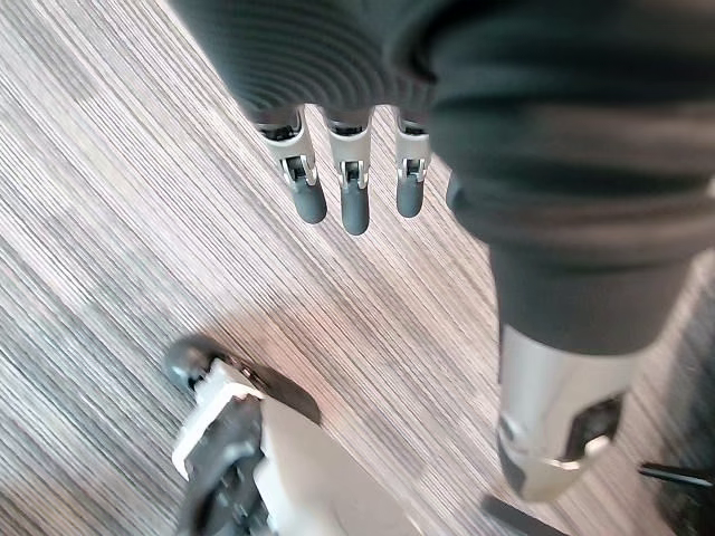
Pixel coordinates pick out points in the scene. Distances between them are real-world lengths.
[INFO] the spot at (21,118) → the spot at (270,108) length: 0.466 m
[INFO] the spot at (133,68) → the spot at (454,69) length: 0.500 m
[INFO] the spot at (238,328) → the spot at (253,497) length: 0.274 m
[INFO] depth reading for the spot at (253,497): 0.161 m
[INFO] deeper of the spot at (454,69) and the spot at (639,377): the spot at (639,377)
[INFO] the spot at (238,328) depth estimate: 0.412 m
